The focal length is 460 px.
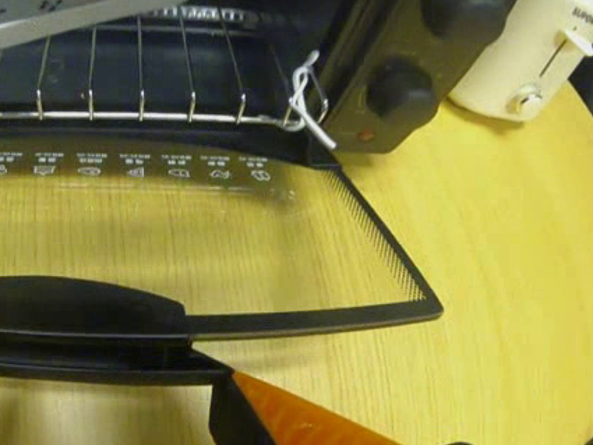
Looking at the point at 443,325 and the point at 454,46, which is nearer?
the point at 454,46

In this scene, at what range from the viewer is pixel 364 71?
0.22 meters

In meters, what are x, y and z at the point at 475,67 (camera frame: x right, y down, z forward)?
(0.161, -0.136, 0.341)

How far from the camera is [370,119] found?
0.834ft

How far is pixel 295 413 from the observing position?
0.12m

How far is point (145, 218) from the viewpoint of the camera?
23.3 cm

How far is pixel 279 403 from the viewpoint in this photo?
131mm

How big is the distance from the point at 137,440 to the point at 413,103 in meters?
0.23

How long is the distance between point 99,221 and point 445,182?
0.815 ft

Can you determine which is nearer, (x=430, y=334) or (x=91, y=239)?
(x=91, y=239)

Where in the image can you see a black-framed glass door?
[76, 237]

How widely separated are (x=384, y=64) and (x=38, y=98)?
0.18 metres

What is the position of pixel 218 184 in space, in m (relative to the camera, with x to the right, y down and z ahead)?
(-0.044, -0.024, 0.256)

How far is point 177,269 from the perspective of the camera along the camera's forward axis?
0.23 metres

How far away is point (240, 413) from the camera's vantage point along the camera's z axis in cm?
12.9

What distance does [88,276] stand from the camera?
0.20 meters

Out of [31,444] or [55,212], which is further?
[55,212]

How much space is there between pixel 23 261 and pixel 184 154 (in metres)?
0.11

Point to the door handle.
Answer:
(48, 310)
